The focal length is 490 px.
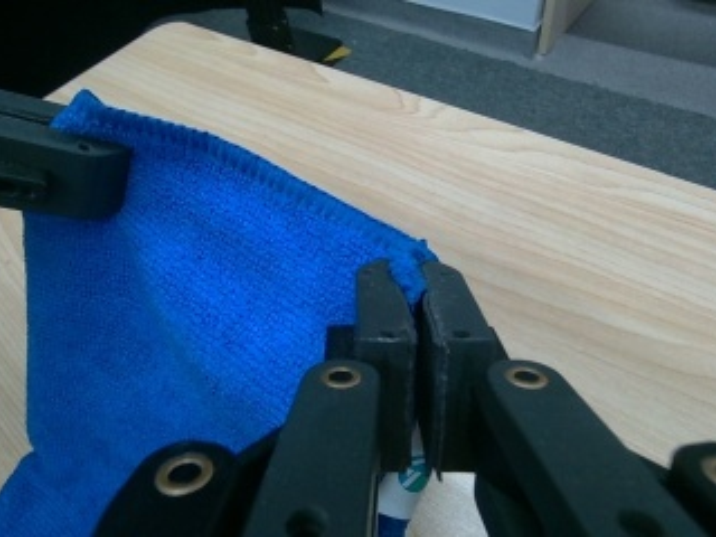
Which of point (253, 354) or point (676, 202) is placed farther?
point (676, 202)

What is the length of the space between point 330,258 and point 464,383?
5.9 cm

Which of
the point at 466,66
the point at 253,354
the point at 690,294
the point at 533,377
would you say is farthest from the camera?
the point at 466,66

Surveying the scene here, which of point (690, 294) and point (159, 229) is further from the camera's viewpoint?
point (690, 294)

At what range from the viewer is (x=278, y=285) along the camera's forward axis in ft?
0.42

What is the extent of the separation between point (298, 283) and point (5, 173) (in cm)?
7.7

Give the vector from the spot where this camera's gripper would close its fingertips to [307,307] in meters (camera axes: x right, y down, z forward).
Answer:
(-0.023, 0.004, 0.013)

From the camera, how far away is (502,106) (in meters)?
1.24

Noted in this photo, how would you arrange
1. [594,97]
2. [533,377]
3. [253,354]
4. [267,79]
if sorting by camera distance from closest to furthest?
[533,377]
[253,354]
[267,79]
[594,97]

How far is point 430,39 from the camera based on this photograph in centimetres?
146.6

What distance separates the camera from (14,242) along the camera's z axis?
1.043 feet

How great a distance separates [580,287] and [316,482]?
0.751 ft

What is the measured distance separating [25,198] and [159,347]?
0.05m

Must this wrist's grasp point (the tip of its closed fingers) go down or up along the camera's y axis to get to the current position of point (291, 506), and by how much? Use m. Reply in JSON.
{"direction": "down", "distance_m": 0.017}

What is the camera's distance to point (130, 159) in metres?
0.14

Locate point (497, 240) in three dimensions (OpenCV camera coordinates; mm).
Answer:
(78, -16, 270)

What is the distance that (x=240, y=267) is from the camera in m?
0.13

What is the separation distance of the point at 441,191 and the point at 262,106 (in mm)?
165

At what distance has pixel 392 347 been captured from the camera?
73 mm

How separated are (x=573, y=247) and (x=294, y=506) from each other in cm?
24.9

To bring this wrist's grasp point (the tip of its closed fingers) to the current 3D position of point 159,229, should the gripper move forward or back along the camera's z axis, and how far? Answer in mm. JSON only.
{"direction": "forward", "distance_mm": 26}

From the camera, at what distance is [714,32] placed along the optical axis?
1297mm

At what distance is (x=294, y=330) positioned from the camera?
0.415ft

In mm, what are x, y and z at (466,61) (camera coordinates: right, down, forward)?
(308, -588, 1373)

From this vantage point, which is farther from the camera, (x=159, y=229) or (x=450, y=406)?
(x=159, y=229)

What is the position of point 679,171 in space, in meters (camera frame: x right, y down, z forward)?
(0.691, -0.210, 1.034)

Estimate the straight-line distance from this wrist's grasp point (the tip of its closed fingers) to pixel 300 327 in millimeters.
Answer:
29
